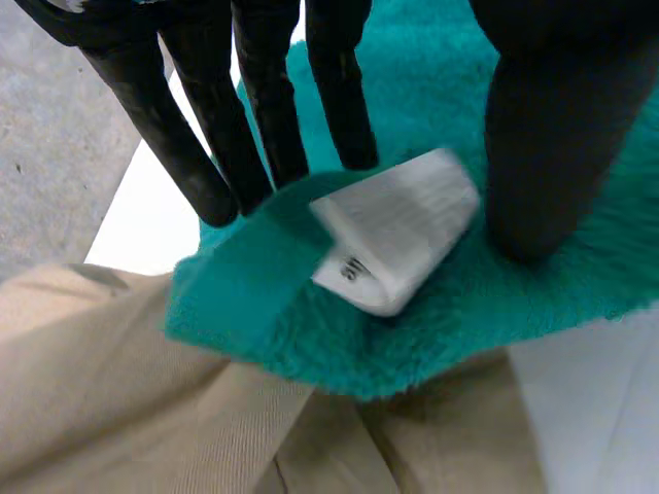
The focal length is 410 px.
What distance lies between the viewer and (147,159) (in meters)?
0.49

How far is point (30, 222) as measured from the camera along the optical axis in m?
0.46

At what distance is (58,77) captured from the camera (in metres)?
0.45

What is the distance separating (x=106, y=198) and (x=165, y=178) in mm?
109

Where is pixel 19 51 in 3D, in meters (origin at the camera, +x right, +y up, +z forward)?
(-0.327, 0.209, 0.421)

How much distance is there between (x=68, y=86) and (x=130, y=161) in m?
0.10

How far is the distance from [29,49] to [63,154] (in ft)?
0.36

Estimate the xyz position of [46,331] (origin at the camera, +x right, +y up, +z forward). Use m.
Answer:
(-0.093, -0.027, 0.131)

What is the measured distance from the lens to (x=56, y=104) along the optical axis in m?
0.45

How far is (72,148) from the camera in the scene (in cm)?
47.2

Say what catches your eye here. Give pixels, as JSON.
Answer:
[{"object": "white tag", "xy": [396, 232]}]

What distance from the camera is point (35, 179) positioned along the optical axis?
1.494 feet

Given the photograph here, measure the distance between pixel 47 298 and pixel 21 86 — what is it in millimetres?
392

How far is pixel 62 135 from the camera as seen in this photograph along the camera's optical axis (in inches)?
18.21

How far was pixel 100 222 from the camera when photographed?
20.11 inches
